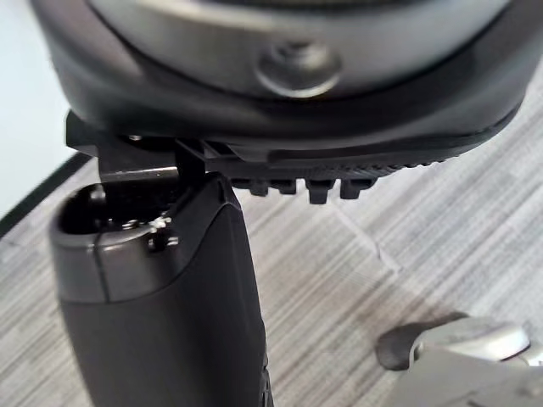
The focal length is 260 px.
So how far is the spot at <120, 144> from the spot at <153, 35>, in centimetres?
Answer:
2.7 cm
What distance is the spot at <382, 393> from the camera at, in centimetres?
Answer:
51.5 cm
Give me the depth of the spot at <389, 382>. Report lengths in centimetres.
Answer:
51.5 cm
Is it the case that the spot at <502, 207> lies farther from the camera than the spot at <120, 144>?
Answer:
yes
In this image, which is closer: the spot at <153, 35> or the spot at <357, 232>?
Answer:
the spot at <153, 35>
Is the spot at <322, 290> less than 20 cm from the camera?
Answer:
no
